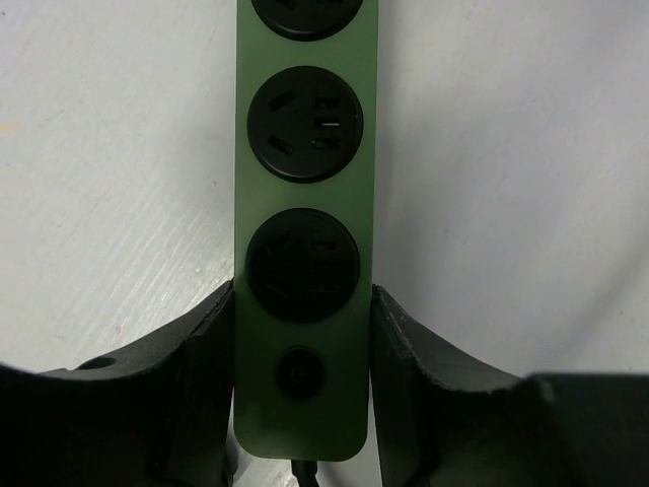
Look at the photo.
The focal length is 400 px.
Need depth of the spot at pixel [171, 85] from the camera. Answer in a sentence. I'd estimate 155 mm.
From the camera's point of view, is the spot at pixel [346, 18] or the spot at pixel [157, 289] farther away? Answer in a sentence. My answer is the spot at pixel [157, 289].
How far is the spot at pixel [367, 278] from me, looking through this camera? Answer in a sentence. It's roughly 127 mm from the lens.
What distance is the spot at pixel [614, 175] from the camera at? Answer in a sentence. I'd estimate 149 mm.
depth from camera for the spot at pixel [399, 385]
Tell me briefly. Around 81 mm.
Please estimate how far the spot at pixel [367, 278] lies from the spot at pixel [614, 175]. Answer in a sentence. It comes to 106 mm.
